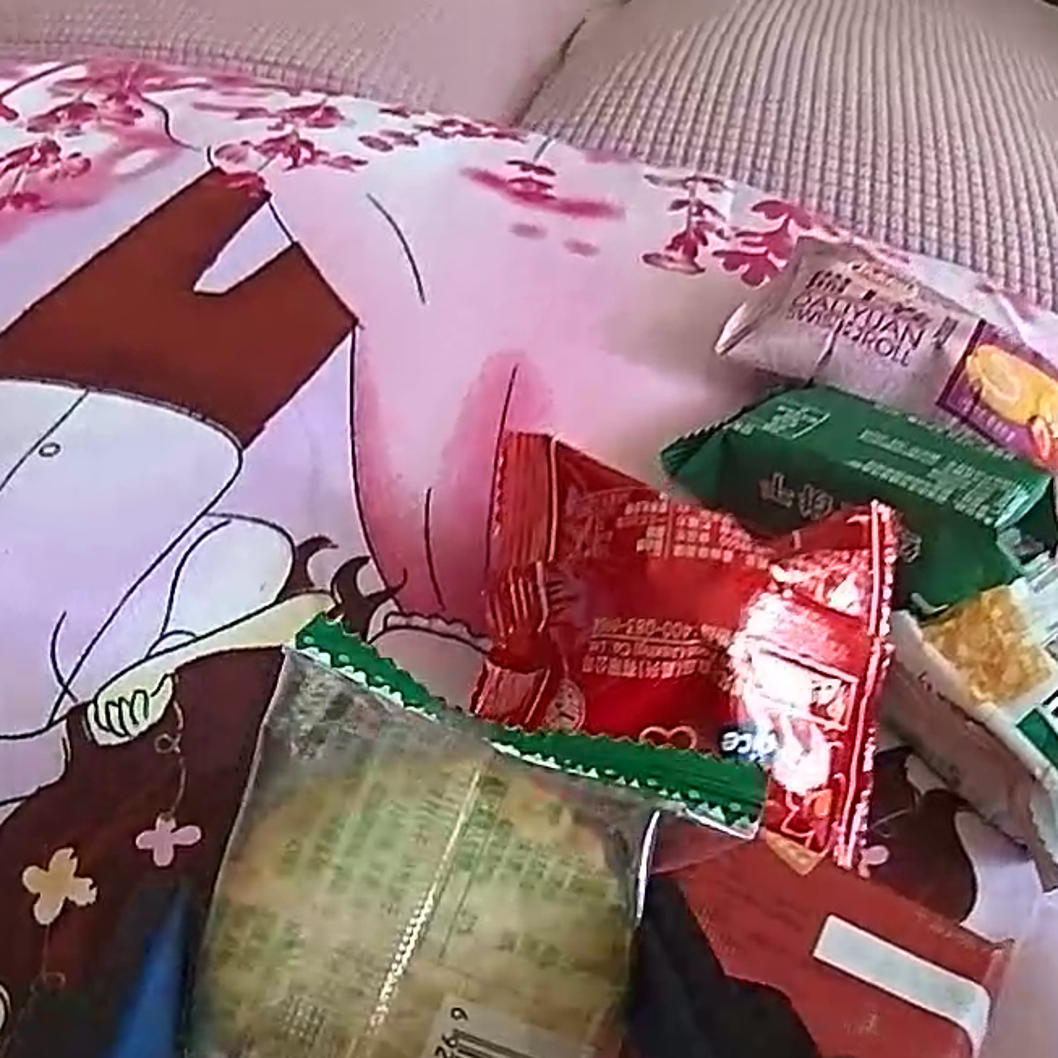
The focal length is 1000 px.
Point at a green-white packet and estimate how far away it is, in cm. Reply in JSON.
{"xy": [407, 997], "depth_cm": 10.1}
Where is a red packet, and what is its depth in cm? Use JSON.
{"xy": [642, 616], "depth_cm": 15.1}
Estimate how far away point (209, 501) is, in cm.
20.1
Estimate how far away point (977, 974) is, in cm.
13.6
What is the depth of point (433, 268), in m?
0.26
